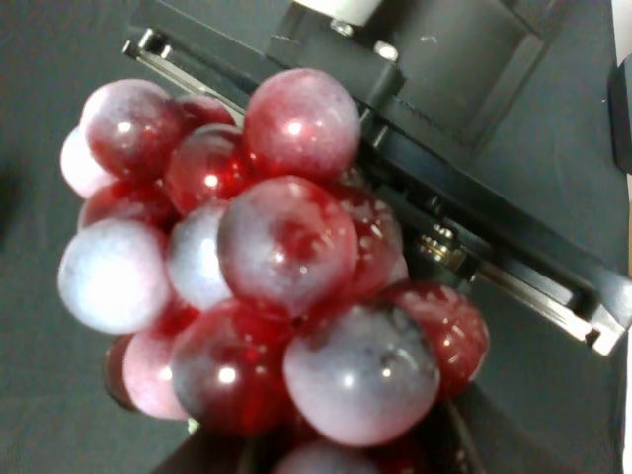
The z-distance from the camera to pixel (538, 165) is 0.417 m.
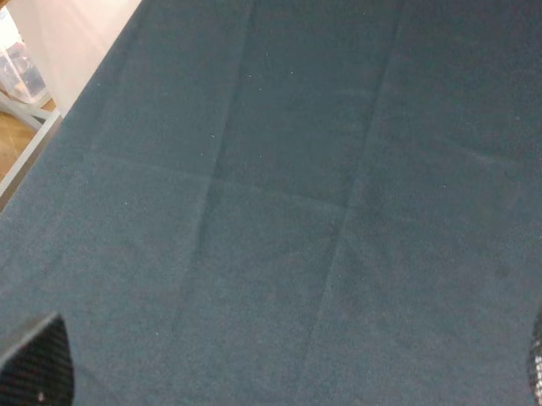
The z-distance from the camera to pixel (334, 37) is 0.481 m.
